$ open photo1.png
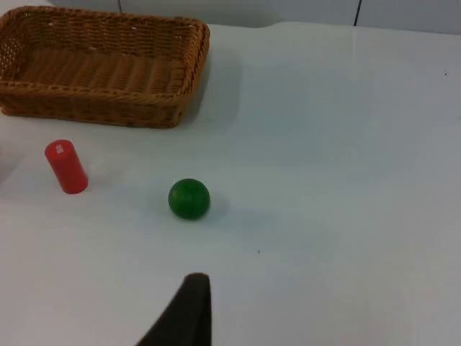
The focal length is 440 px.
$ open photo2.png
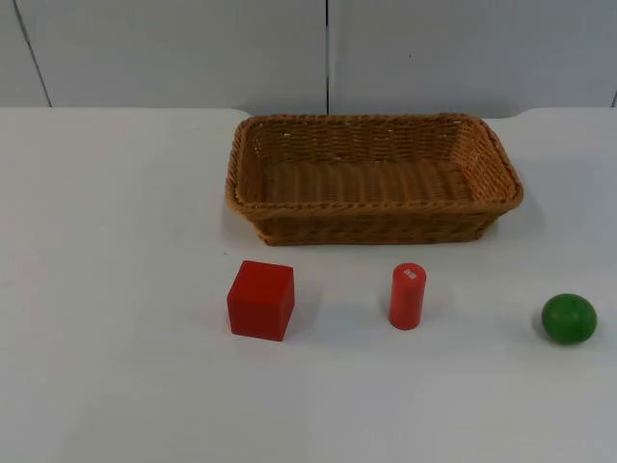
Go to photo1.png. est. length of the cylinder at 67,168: 0.068 m
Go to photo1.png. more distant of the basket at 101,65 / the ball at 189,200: the basket
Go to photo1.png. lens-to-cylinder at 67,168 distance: 0.465 m
